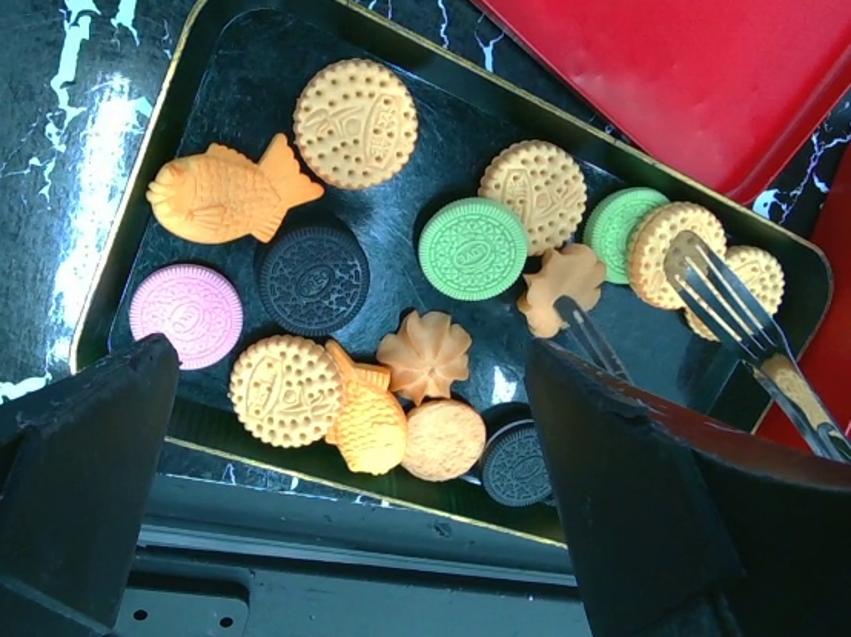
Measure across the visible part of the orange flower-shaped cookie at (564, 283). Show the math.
Real size ≈ 4.1 cm
Opposite edges: (523, 314), (598, 258)
Apparent size = √((598 − 523)² + (314 − 258)²) = 94 px
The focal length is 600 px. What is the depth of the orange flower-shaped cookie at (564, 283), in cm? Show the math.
Distance from the camera = focal length × real size ÷ apparent size = 600 × 4.1 ÷ 94 = 26.2 cm
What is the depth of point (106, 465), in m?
0.11
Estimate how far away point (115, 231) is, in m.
0.21
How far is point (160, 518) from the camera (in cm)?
29.2
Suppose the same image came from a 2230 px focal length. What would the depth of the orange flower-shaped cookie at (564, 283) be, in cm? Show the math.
Distance from the camera = focal length × real size ÷ apparent size = 2230 × 4.1 ÷ 94 = 97.3 cm
